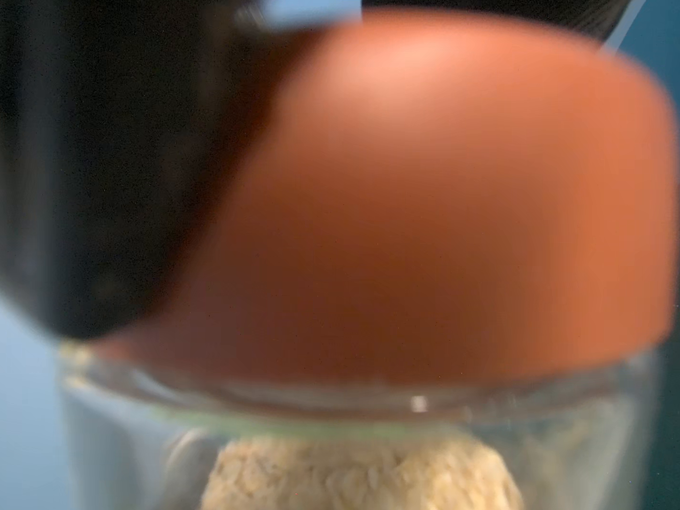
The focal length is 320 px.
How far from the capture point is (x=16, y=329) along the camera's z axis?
366 millimetres

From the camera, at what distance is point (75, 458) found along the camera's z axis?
361 mm

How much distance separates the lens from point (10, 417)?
35.4 cm

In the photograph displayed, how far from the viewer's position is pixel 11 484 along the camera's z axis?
34.8cm

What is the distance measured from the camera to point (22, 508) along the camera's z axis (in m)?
0.353

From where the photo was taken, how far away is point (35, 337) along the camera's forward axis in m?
0.375
